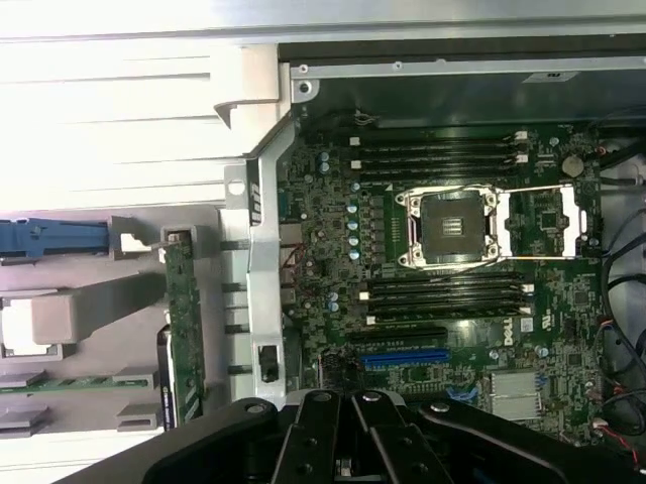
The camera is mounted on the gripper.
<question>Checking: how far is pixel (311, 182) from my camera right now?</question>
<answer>I'd say 355 mm.</answer>
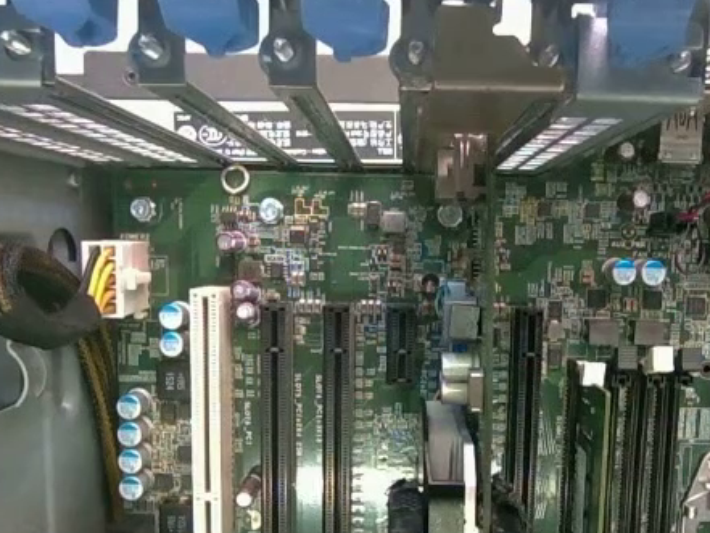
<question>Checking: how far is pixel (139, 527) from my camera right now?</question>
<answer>I'd say 205 mm.</answer>
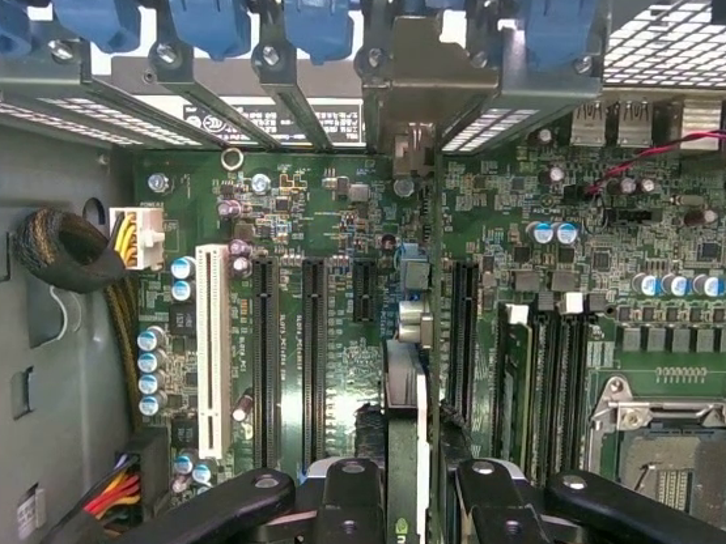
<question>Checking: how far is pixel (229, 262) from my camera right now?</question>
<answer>I'd say 209 mm.</answer>
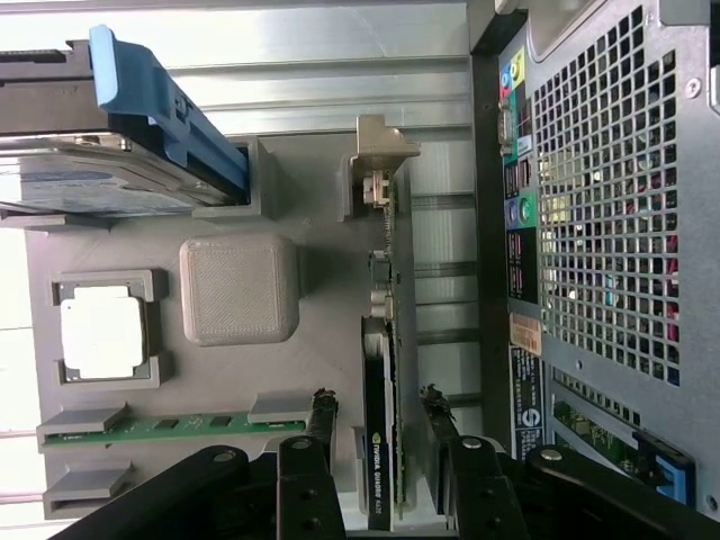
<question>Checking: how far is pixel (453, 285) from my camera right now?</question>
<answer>I'd say 262 mm.</answer>
